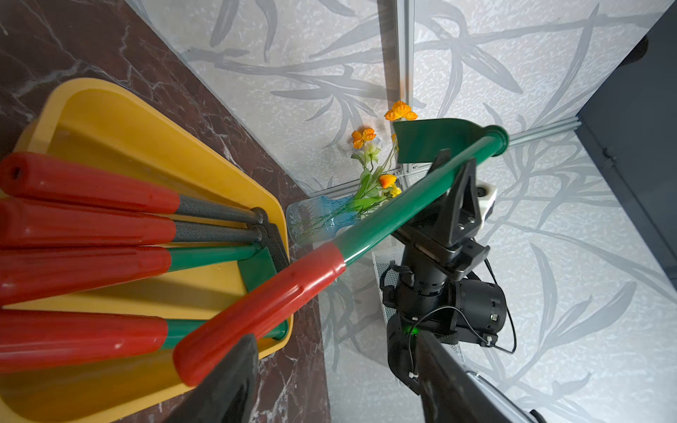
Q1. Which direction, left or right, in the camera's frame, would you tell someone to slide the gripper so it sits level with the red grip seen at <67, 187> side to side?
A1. left

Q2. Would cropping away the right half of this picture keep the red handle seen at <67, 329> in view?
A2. yes

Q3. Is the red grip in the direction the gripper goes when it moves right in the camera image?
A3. no

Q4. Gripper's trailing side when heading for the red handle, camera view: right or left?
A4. right

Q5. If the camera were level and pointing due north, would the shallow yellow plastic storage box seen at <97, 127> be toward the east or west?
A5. west

